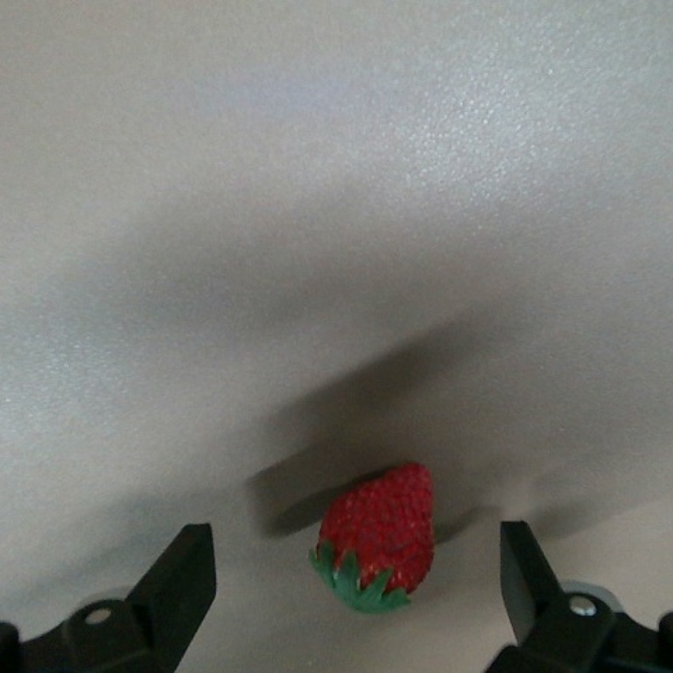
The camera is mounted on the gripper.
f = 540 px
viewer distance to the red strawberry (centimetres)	13.8
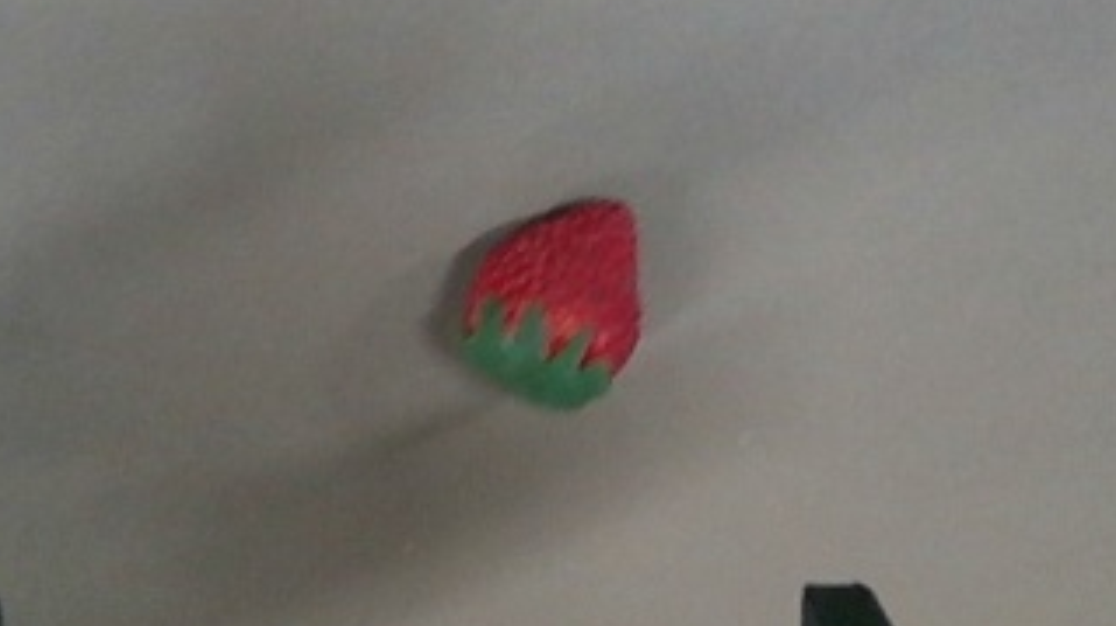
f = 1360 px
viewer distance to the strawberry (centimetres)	23.6
